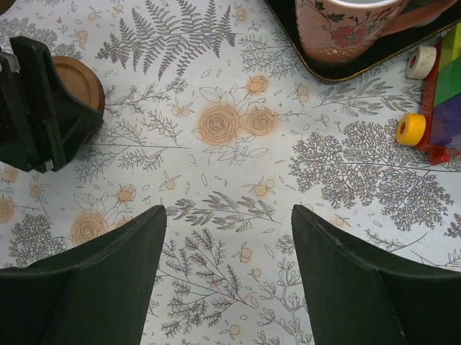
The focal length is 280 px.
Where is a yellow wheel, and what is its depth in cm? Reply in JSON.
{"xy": [412, 125], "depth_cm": 23.4}
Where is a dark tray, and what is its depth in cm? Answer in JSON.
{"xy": [390, 46], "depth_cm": 24.6}
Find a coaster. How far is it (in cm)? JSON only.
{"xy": [81, 80], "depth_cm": 29.7}
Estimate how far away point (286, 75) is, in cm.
28.0
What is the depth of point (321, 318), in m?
0.102
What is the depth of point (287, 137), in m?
0.272
